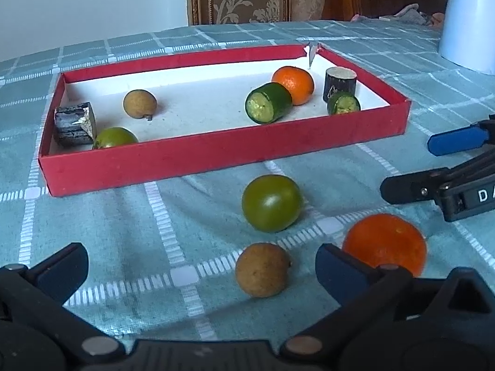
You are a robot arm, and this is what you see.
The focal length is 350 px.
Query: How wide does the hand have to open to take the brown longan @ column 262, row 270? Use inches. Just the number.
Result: 1.0
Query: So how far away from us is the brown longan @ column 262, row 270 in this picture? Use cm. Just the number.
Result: 15.2
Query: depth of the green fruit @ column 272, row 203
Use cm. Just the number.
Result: 18.4
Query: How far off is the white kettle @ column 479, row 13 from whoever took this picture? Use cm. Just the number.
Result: 45.6
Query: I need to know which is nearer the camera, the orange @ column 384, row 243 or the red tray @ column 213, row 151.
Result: orange
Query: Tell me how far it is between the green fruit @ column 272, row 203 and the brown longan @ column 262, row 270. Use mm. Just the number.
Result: 43
